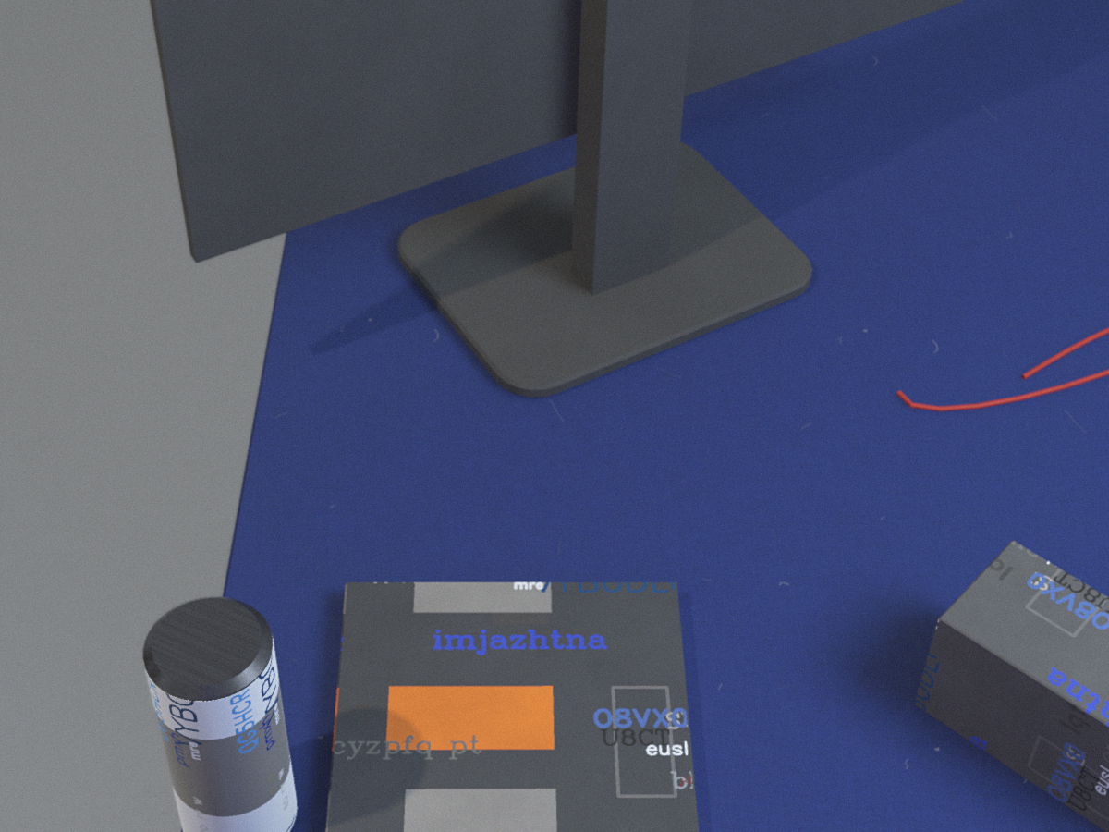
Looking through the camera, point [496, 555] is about 93.8 cm away.
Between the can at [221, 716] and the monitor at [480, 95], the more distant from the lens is the monitor.
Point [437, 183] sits 115.8 cm from the camera.
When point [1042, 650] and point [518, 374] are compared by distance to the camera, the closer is point [1042, 650].
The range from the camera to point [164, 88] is 85.3 cm.
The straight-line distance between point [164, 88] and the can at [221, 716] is 31.4 cm.
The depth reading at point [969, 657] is 82.8 cm.
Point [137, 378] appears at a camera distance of 231.3 cm.
